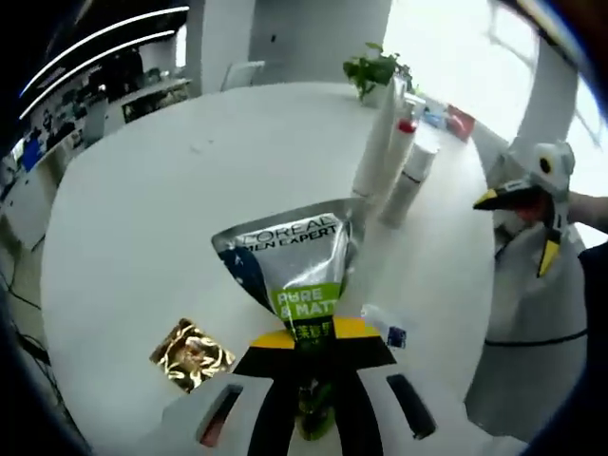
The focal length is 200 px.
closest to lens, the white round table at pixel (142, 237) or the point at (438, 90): the white round table at pixel (142, 237)
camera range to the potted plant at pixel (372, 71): 69.3cm
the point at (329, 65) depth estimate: 206.4cm
